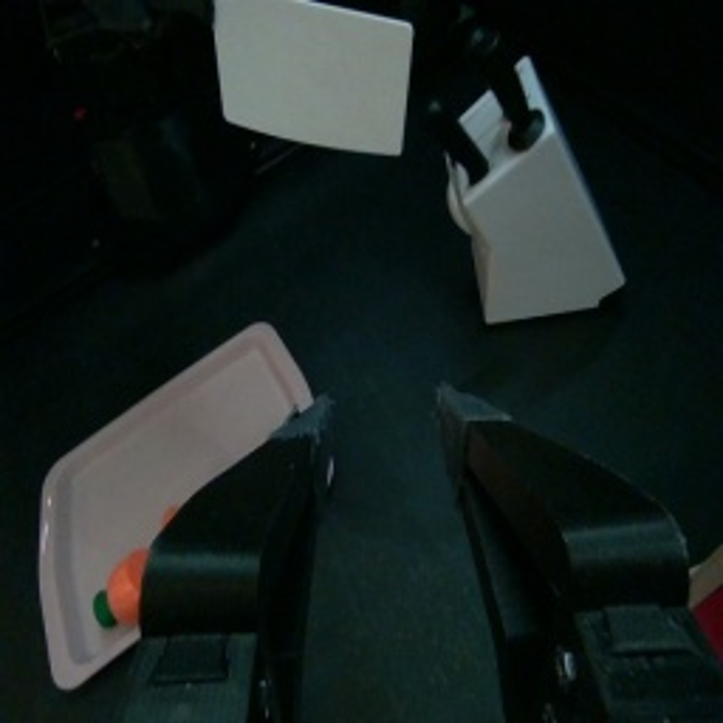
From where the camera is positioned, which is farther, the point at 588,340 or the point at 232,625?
the point at 588,340

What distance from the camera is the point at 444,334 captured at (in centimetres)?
38.2

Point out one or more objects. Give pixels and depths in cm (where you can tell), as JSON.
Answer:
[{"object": "holder", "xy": [538, 221], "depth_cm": 30.6}, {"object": "blade", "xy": [320, 77]}]

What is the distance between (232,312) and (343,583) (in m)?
0.239

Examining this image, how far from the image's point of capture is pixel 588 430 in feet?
1.037

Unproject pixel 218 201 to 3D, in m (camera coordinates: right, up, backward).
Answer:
(-0.163, 0.132, -0.496)

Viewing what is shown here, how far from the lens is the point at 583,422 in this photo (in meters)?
0.320

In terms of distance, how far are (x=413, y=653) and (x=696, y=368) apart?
0.258 m

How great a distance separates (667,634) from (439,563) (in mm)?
231

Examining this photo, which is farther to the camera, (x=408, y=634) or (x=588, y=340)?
(x=588, y=340)

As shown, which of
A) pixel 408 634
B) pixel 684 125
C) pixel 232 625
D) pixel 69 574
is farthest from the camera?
pixel 684 125

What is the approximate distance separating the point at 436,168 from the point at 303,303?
0.199 meters

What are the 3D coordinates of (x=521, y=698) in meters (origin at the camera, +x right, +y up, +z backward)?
(0.035, -0.057, -0.098)

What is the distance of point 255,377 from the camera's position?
1.299ft

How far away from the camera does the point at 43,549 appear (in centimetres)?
33.7

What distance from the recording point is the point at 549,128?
0.889 ft

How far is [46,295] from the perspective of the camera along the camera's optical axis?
1.658ft

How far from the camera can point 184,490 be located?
0.352 metres
